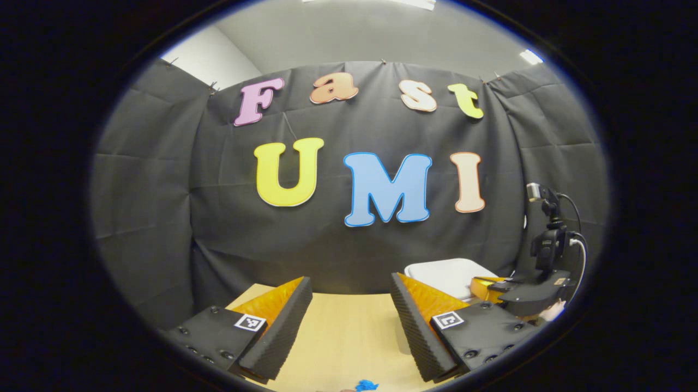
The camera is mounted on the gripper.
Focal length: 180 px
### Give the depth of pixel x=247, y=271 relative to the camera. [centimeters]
Looks like 70.3 centimeters.

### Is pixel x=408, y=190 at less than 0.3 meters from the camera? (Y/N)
N

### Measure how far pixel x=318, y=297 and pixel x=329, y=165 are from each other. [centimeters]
It comes to 66.3 centimeters.

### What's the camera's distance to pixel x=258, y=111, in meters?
0.724 meters.

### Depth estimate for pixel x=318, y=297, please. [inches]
Looks like 26.3 inches.

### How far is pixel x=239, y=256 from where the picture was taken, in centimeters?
Pixel x=239, y=256 sits about 70.0 centimeters away.

